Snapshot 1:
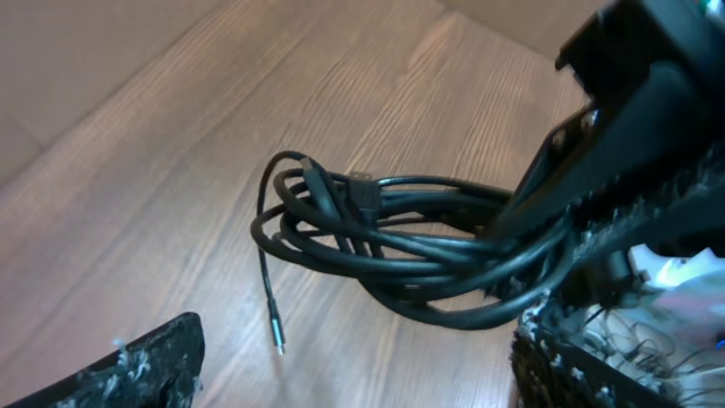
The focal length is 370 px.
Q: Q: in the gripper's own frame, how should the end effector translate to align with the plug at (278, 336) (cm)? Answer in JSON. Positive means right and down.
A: {"right_cm": -11.0, "down_cm": 28.9}
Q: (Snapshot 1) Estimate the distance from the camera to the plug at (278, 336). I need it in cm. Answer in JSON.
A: {"result_cm": 47.4}
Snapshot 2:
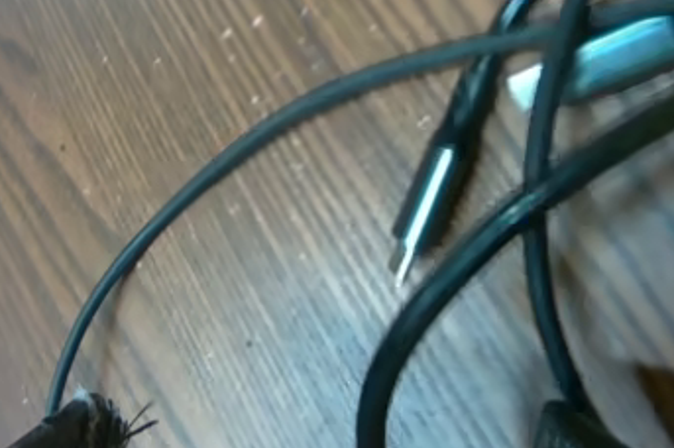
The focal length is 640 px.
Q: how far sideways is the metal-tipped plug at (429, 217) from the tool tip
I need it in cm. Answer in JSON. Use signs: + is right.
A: {"right_cm": 1.9}
